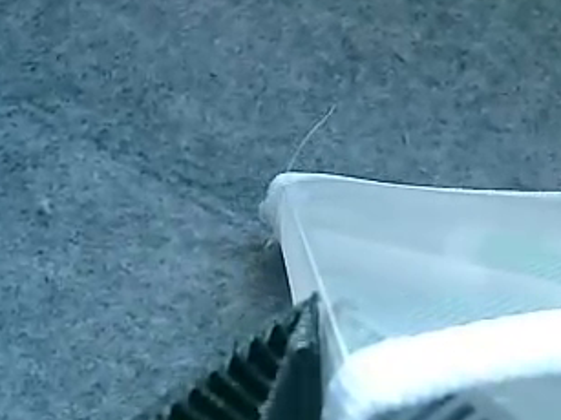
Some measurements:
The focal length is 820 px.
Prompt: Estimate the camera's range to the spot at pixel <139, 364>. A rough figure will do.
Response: 12 inches.

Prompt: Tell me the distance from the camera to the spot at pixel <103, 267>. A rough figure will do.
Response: Around 12 inches.

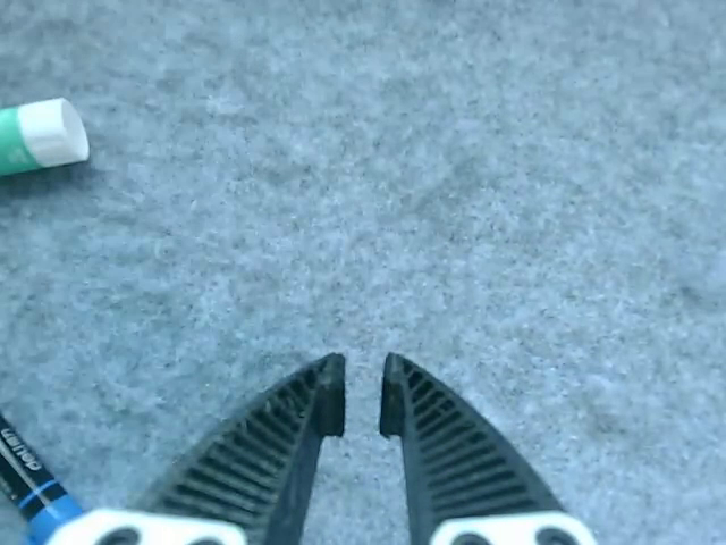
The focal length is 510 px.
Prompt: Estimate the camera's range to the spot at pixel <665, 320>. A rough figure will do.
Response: 7 inches.

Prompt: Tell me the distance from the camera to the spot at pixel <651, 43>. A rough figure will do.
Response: Around 8 inches.

